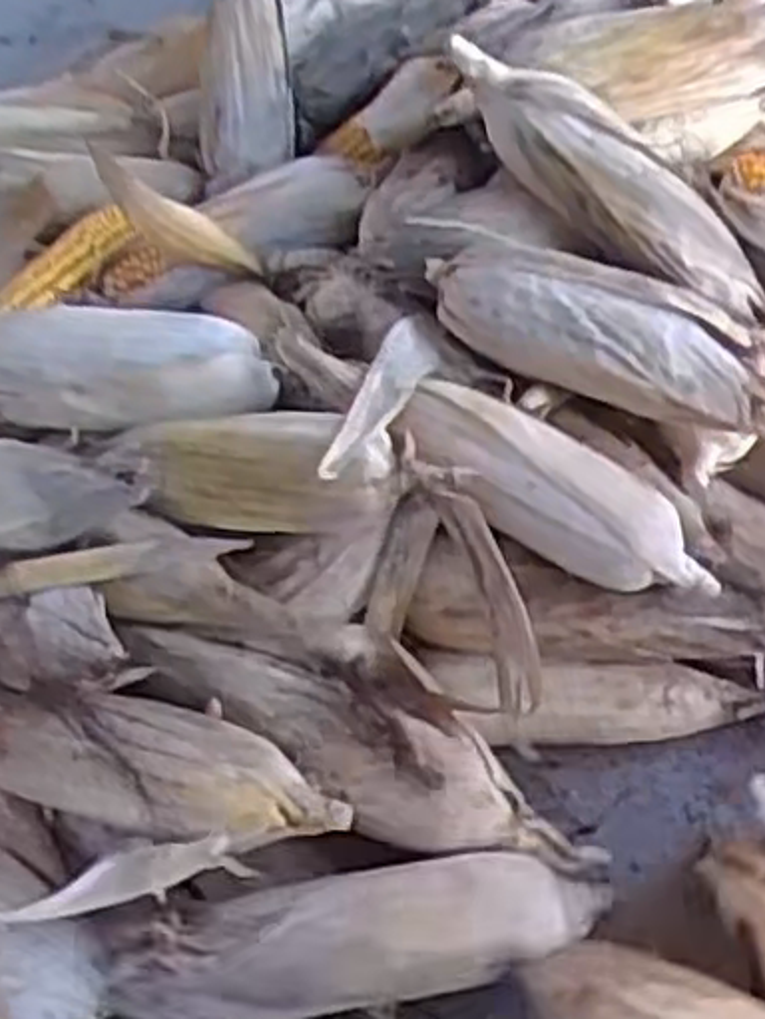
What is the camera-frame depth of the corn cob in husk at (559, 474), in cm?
69.9
